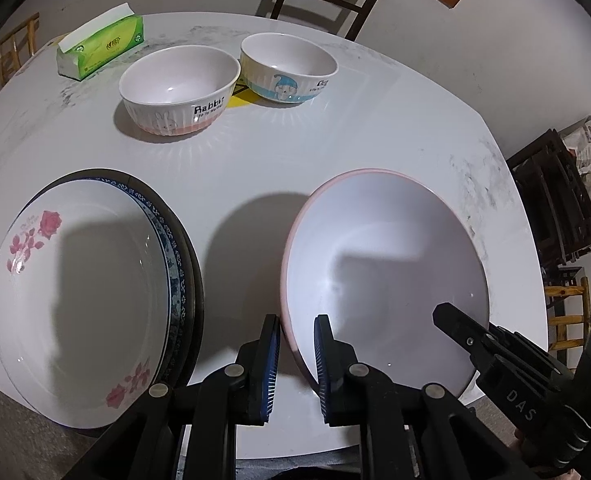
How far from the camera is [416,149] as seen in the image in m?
0.323

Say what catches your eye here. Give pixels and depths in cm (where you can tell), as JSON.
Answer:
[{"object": "Dog bowl", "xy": [288, 73], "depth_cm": 20.6}, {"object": "Rabbit bowl", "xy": [177, 89], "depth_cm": 22.1}, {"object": "green tissue pack", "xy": [100, 42]}, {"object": "large pink-rimmed white bowl", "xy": [386, 275], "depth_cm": 19.8}, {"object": "blue-patterned plate", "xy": [176, 275], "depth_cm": 13.9}, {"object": "rose-patterned plate", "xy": [76, 299]}]

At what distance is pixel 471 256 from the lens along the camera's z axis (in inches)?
6.14

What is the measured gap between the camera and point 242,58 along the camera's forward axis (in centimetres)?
21.3

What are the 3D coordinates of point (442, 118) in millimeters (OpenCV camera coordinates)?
(305, -261, 416)

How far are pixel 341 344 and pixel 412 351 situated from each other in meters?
0.108

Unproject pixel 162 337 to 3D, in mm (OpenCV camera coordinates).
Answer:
(-77, 54, 121)

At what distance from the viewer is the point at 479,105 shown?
1.106m

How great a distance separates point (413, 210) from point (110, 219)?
0.738ft

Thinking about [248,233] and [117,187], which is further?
[248,233]

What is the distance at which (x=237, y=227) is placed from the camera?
0.201 m

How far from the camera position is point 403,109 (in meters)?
0.365

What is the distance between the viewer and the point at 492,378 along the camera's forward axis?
0.080 m

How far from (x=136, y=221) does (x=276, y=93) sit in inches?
7.50

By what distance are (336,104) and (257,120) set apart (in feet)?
0.402

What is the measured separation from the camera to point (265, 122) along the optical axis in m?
0.253

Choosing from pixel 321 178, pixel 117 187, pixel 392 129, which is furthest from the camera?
pixel 392 129

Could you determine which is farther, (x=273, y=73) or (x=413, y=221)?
(x=273, y=73)
